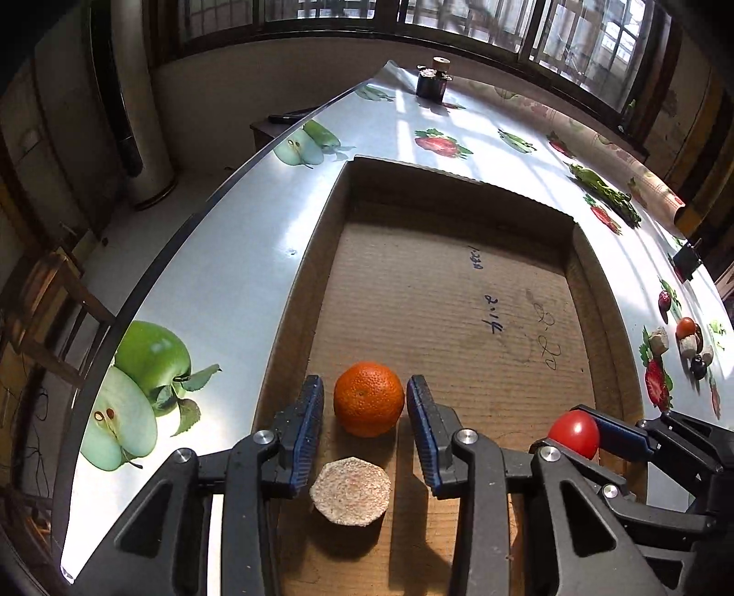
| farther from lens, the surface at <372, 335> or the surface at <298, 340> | surface at <372, 335> |
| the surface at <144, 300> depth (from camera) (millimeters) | 119 |
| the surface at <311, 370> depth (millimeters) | 136 |
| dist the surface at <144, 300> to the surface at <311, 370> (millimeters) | 101 |
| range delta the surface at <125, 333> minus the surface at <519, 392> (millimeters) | -30 |
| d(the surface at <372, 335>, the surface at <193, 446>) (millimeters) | 110 |
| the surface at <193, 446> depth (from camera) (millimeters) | 106 |
